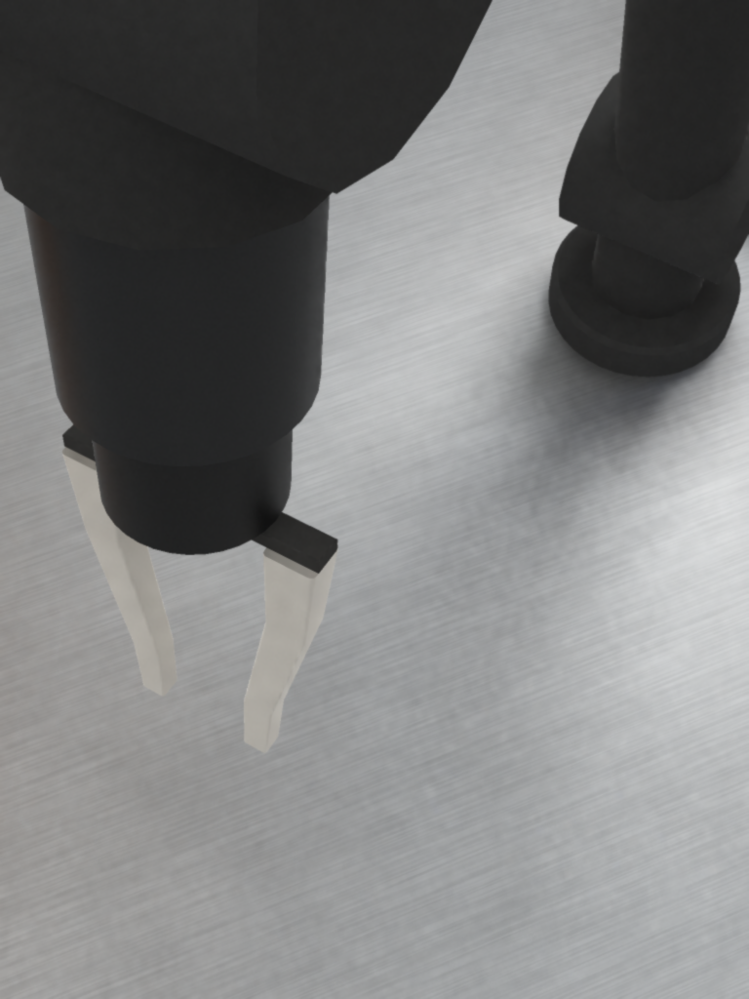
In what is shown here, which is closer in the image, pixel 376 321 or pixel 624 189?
pixel 624 189

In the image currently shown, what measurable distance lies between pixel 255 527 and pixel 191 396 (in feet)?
0.219

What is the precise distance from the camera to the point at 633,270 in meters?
0.852

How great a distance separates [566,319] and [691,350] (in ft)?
0.301

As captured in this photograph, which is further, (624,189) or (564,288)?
(564,288)

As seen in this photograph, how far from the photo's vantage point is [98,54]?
0.208 m

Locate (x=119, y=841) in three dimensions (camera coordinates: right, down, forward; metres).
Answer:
(-0.156, 0.209, 0.763)

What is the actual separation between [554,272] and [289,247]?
0.669 m

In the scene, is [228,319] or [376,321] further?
[376,321]

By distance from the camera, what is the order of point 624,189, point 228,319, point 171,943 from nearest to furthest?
1. point 228,319
2. point 171,943
3. point 624,189

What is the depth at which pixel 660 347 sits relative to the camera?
88.0 cm

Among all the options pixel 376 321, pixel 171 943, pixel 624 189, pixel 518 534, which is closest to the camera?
pixel 171 943

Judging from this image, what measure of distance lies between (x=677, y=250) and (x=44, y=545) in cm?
46.5

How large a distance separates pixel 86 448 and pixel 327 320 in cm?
58.1

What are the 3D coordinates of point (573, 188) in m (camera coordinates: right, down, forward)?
(0.128, -0.200, 0.804)

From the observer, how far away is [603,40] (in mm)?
1072

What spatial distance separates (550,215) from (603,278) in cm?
12.0

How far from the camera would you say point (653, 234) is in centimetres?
79.5

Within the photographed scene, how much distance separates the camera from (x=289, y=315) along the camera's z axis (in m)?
0.289

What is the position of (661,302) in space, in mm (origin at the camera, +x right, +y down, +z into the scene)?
(201, -138, 876)

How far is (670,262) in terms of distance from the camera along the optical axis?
2.672 ft

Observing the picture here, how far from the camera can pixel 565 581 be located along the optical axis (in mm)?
836

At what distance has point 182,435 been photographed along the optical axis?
0.301 m
